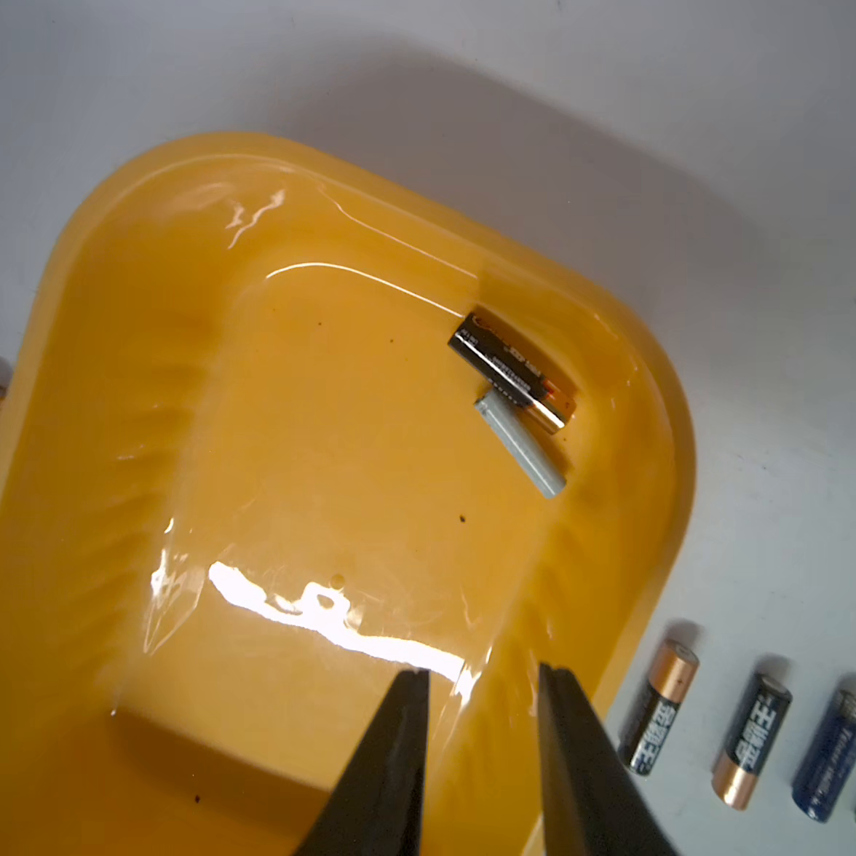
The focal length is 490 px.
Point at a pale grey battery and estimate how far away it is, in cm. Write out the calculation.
Position in the image: (494, 408)
Opposite edges: (484, 394), (559, 491)
Size in the image = √((559 - 484)² + (491 - 394)²) = 123 px
Physical size ≈ 4.2 cm
Distance from the camera = focal length × physical size / size in the image = 490 × 4.2 / 123 = 16.7 cm
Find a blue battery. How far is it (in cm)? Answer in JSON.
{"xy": [849, 720], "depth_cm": 19.2}
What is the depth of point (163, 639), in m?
0.19
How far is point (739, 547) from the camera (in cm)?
19.2
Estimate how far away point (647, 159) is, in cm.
17.3
